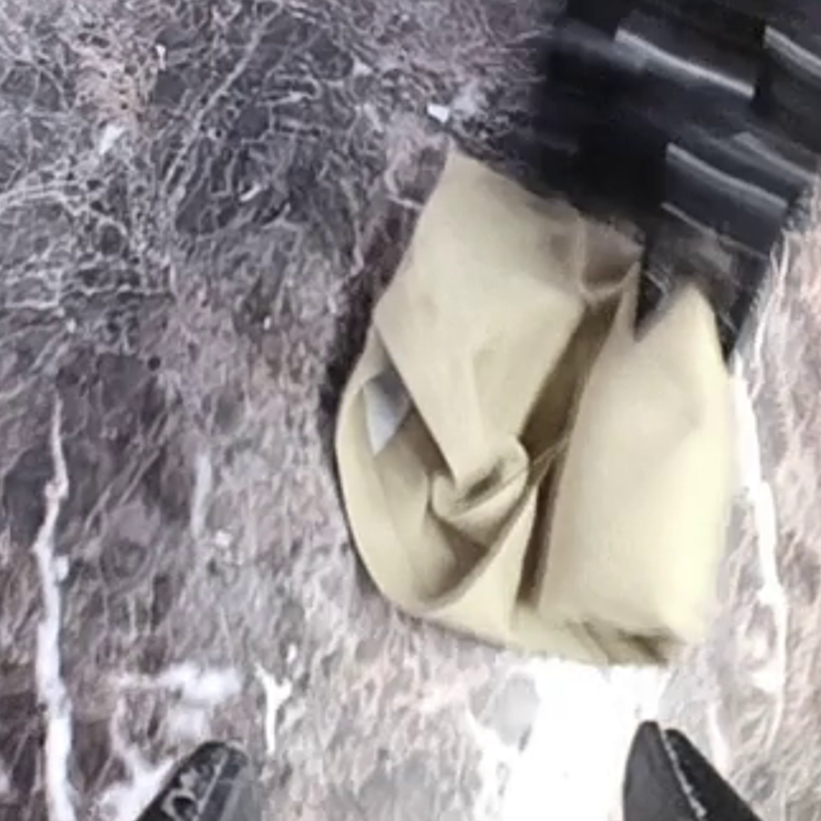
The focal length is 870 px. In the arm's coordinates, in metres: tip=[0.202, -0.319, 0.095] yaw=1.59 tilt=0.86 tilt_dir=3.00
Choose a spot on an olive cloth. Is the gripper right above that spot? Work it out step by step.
Olive cloth: at (532, 446)
Going straight down, the gripper lands at: (372, 741)
Offset right in the image ≈ 0.033 m
Offset up in the image ≈ 0.062 m
Image right, in the arm's axes = (cos(yaw), sin(yaw)) = (cos(1.59), sin(1.59)) = (-0.019, 1.000)
Image up, in the arm's axes = (-sin(yaw), cos(yaw)) = (-1.000, -0.019)
Move = offset right × image right + offset up × image up = 0.033 × (-0.019, 1.000) + 0.062 × (-1.000, -0.019) = (-0.063, 0.032) m
Goal = tip + move = (0.202, -0.319) + (-0.063, 0.032) = (0.139, -0.287) m
Distance to move = √((-0.063)² + 0.032²) = 0.071 m
Lined up (within 0.02 m)? 0.071 ≥ 0.02, so no
